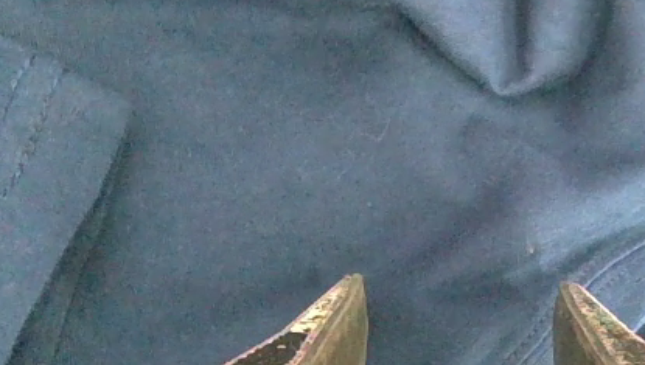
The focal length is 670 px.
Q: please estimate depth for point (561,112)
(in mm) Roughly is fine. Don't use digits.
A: one hundred seventy millimetres
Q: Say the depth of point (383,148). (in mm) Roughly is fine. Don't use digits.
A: one hundred sixty-three millimetres
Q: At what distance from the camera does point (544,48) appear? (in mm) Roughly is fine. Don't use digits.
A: one hundred sixty-six millimetres
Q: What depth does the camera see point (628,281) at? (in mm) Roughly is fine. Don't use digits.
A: one hundred sixty-two millimetres
